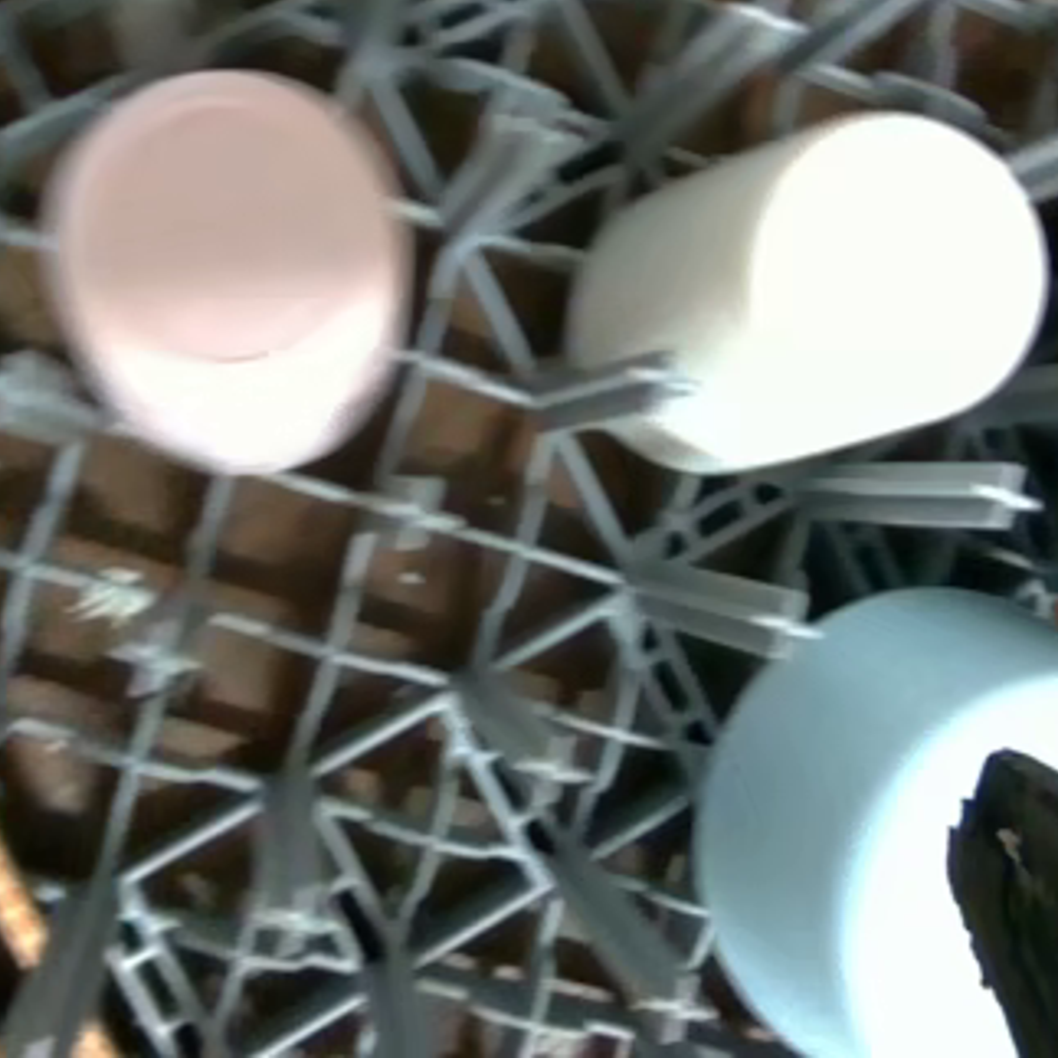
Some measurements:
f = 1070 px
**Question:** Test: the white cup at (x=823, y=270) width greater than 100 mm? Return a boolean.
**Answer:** False

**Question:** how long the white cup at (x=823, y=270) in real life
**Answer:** 88 mm.

